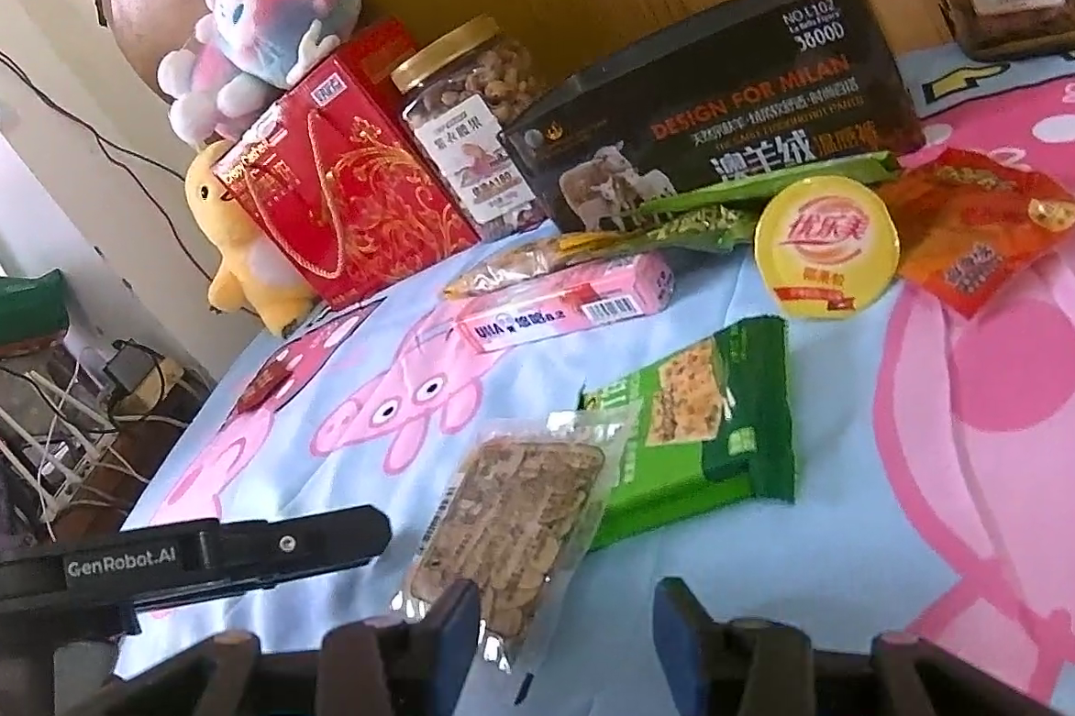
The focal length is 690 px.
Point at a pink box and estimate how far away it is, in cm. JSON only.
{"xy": [564, 302], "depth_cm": 30.0}
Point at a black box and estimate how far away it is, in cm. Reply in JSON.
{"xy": [720, 110], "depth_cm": 28.4}
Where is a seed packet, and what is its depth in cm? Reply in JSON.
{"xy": [509, 532], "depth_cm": 19.9}
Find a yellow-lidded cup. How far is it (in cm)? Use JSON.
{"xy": [825, 247], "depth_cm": 20.2}
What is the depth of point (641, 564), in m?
0.190
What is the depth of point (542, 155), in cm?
33.6
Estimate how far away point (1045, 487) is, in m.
0.129
